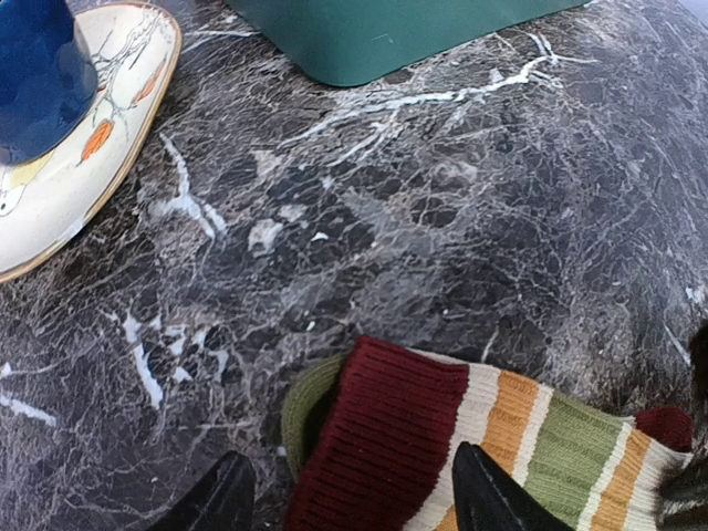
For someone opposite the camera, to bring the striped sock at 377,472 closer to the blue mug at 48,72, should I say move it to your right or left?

right

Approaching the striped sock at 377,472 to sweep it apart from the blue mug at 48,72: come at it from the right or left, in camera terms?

left

